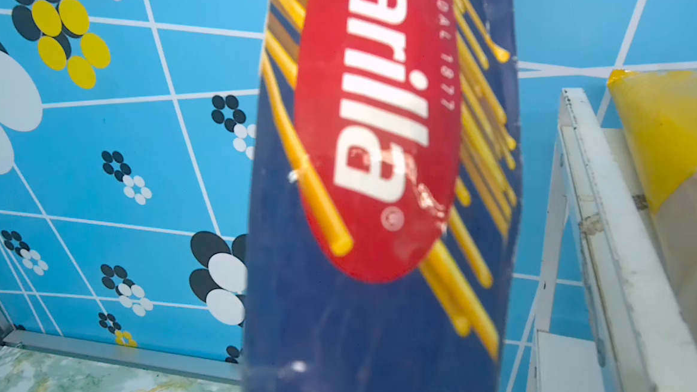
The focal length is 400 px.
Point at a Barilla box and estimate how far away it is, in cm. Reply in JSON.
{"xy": [389, 176], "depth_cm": 6.7}
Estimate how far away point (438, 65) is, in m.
0.08
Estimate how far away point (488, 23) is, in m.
0.09
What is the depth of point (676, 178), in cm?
15.5
